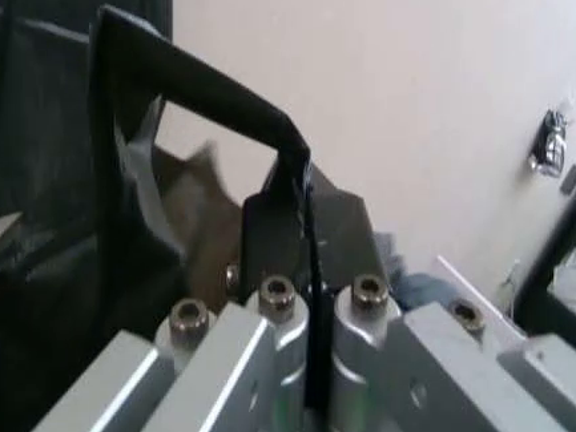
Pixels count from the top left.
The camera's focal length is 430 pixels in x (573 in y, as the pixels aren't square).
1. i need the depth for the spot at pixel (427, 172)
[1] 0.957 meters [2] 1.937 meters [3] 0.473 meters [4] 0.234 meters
1
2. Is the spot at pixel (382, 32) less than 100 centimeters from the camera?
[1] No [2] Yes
2
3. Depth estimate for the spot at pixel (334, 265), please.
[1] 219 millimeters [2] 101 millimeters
2
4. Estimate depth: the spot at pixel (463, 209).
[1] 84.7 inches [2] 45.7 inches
2
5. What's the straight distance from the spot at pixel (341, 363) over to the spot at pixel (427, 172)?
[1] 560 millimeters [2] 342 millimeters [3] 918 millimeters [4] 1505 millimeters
3
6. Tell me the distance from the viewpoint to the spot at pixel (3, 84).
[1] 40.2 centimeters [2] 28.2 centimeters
2
